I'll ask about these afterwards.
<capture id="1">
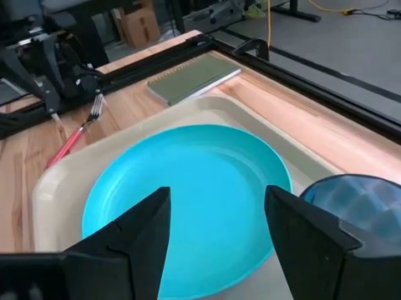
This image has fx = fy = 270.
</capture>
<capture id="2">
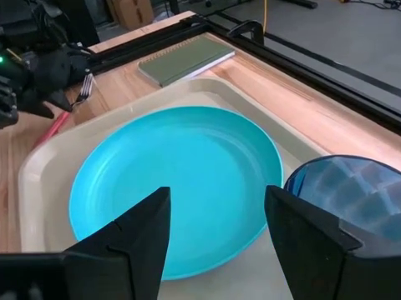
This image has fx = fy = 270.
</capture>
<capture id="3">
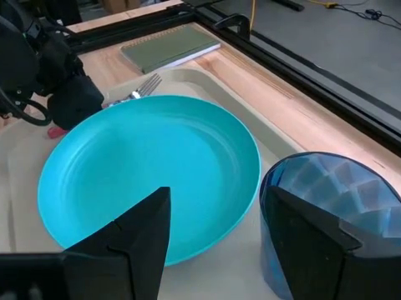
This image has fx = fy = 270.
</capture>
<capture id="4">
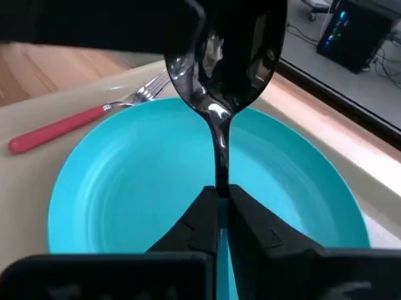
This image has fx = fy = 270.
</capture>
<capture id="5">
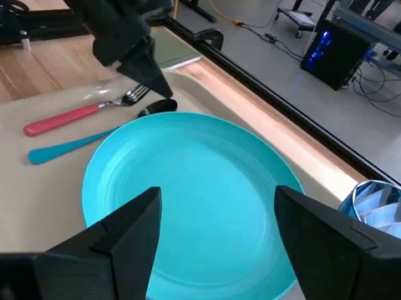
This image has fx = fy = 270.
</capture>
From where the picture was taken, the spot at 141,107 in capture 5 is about 41 cm away.
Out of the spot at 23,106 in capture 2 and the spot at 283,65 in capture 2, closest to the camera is the spot at 23,106 in capture 2.
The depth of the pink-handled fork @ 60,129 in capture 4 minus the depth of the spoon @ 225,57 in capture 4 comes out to 16 cm.
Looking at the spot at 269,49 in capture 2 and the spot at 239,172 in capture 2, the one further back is the spot at 269,49 in capture 2.
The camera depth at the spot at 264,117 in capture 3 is 38 cm.
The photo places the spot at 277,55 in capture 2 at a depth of 53 cm.
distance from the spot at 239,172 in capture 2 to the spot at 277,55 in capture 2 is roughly 30 cm
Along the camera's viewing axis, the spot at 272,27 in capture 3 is 266 cm out.
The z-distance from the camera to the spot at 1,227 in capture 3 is 29 cm.
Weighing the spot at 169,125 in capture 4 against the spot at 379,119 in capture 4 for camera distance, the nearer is the spot at 169,125 in capture 4.
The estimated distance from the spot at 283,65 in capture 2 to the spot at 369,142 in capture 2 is 22 cm.
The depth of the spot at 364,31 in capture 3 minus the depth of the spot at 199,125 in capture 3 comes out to 215 cm.
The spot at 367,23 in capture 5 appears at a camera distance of 252 cm.
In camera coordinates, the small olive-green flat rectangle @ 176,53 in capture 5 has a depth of 55 cm.
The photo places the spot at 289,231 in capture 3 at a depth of 8 cm.
